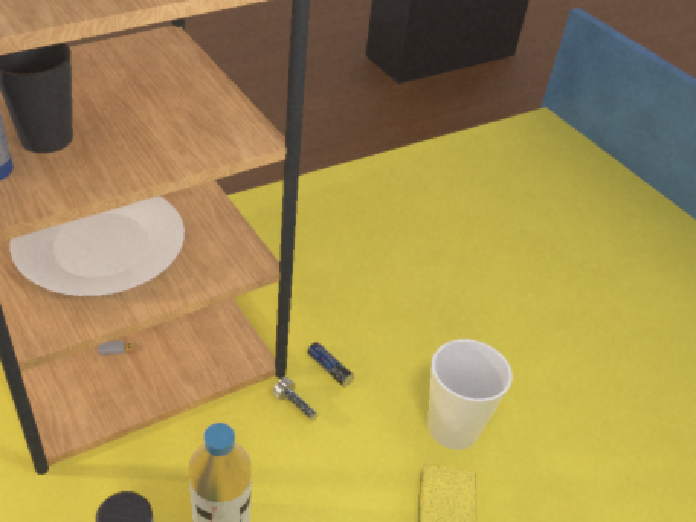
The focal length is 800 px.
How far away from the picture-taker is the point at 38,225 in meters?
0.695

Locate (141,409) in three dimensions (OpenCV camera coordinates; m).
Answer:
(-0.254, 0.183, 0.963)

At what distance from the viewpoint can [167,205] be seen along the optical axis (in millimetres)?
962

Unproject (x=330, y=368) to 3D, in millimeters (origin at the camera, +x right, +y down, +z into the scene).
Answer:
(-23, 140, 1038)

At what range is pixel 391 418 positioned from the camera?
1.009 metres

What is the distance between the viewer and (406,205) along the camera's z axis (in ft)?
4.370

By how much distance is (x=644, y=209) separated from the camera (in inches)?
54.29

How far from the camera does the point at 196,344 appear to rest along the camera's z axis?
1050mm

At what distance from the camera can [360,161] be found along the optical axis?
4.636 ft

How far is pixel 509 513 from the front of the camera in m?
0.928

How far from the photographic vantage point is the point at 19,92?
705 mm
